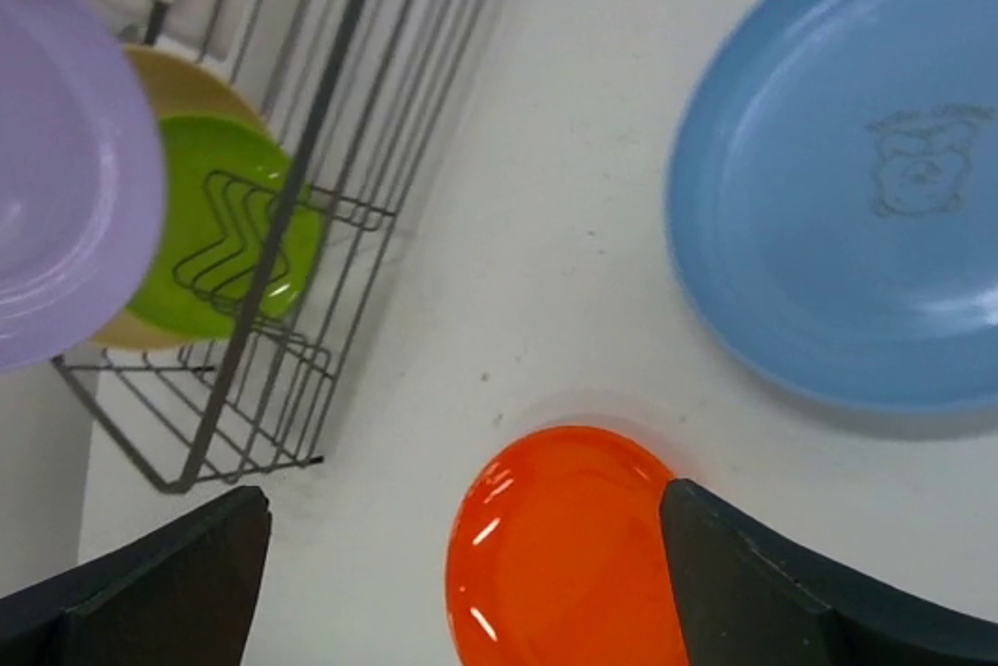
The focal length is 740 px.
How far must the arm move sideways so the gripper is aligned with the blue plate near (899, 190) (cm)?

Looks like 16.6 centimeters to the right.

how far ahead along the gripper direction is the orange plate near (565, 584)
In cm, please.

Around 8.1 centimeters to go.

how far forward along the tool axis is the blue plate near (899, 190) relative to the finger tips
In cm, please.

16.6 centimeters ahead.

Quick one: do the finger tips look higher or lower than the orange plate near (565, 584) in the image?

In the image, the finger tips appear higher than the orange plate near (565, 584).

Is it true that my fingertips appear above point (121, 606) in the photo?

Yes.

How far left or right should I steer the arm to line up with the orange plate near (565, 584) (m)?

About 0.042 meters to the right.

